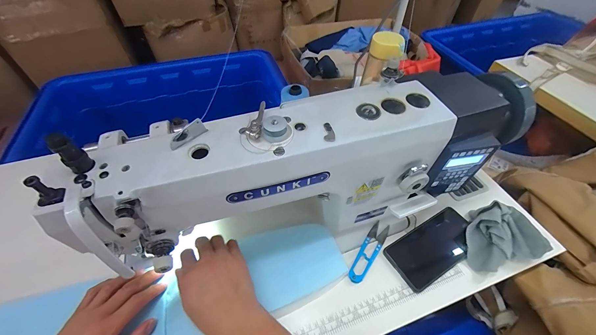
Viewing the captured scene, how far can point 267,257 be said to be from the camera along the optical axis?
0.404 metres

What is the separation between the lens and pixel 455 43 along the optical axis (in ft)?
4.430

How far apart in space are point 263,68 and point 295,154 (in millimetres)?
1065

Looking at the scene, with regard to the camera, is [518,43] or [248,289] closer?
[248,289]

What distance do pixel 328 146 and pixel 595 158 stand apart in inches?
28.56

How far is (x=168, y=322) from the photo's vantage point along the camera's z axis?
13.82 inches

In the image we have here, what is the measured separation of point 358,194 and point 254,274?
199 millimetres

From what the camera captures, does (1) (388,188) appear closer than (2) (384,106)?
No

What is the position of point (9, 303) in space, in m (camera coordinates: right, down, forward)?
(-0.413, 0.196, 0.362)

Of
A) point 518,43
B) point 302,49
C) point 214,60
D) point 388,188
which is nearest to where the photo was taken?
point 388,188

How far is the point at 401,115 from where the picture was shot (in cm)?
30.5

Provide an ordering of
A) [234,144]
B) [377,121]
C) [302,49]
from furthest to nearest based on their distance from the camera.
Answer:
[302,49]
[377,121]
[234,144]

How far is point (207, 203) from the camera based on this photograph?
0.269m

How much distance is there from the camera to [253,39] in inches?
86.23

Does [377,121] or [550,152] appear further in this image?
[550,152]

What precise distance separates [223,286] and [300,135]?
7.93 inches

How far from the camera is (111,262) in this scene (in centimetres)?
23.5

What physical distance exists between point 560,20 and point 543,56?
3.274ft

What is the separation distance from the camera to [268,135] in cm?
26.6

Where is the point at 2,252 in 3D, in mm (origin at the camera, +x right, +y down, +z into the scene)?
(-498, 143, 427)

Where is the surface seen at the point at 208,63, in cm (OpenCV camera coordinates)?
(-38.9, -45.5, 110.1)

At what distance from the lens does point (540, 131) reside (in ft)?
2.701

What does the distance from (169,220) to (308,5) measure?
2105 millimetres
